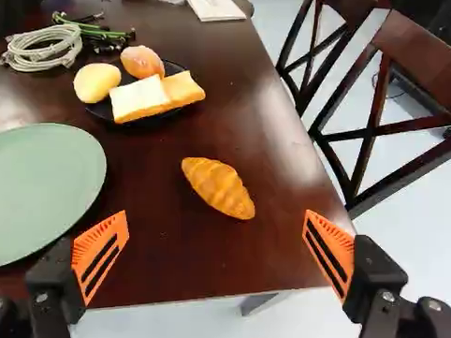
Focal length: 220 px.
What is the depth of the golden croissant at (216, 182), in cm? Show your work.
Real span ≈ 13.3 cm
Edge pixels: (191, 157), (252, 217)
Span in the image = √((252 − 191)² + (217 − 157)²) = 86 px
Distance from the camera = focal length × real span ÷ span in the image = 220 × 13.3 ÷ 86 = 34.0 cm
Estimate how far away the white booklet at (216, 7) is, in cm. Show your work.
Real span ≈ 17.8 cm
Edge pixels: (191, 7), (238, 7)
Span in the image = 238 − 191 = 47 px
Distance from the camera = focal length × real span ÷ span in the image = 220 × 17.8 ÷ 47 = 83.3 cm
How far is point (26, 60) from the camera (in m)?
0.53
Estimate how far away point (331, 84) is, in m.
1.91
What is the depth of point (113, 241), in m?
0.16
